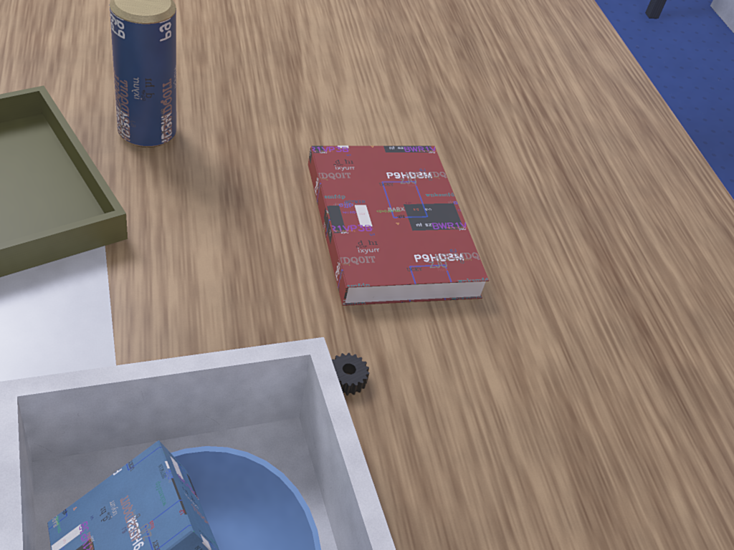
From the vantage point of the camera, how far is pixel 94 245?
672mm

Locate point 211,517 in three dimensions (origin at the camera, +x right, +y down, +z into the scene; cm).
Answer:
(-9.0, 14.0, 48.6)

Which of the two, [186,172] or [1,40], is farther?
[1,40]

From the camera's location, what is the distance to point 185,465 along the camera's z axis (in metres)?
0.486

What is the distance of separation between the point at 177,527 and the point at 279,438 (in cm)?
18.1

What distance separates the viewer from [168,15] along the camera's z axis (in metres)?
0.688

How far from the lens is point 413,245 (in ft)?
2.316

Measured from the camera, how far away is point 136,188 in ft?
2.404

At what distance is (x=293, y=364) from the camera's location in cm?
54.5

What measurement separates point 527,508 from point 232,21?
2.066 ft

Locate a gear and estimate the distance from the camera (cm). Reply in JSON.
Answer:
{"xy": [355, 372], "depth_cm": 61.8}

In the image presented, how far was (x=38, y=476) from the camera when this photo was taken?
53.2 cm

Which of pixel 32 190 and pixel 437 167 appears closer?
pixel 32 190

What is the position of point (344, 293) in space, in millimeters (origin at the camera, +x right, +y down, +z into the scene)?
(-18, 15, 668)

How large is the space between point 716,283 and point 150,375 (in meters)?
0.521

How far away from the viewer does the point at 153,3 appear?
0.691 meters

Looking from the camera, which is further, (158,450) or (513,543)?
(513,543)

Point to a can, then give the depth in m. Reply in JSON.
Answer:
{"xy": [145, 70], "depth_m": 0.709}

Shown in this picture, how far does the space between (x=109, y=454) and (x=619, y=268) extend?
46.5cm
